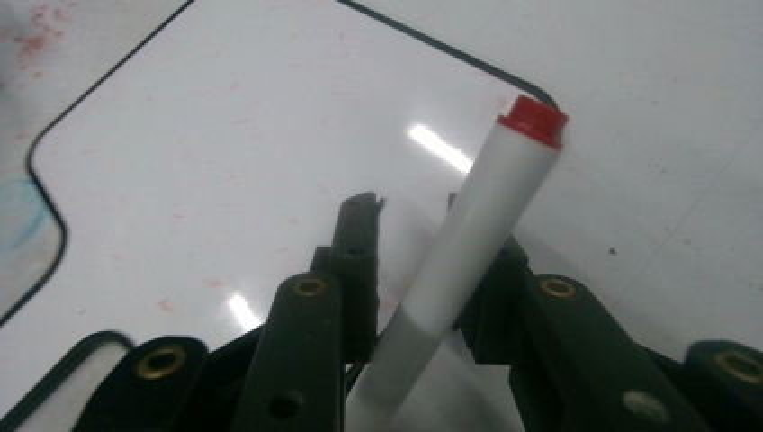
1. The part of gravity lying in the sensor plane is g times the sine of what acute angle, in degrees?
Approximately 27°
